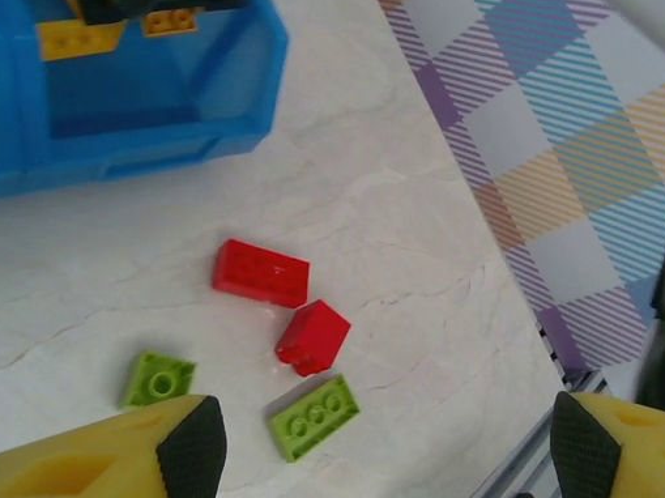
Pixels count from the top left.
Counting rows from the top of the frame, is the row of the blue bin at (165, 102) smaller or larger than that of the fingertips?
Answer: Smaller.
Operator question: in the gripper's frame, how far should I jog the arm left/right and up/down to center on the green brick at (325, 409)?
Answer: Left 4.0 cm and down 19.8 cm.
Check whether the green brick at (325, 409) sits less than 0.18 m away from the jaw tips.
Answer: No.
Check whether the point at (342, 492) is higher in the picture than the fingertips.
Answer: No.
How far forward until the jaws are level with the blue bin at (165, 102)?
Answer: Roughly 30.9 cm.
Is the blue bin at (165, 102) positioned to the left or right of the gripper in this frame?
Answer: Left.
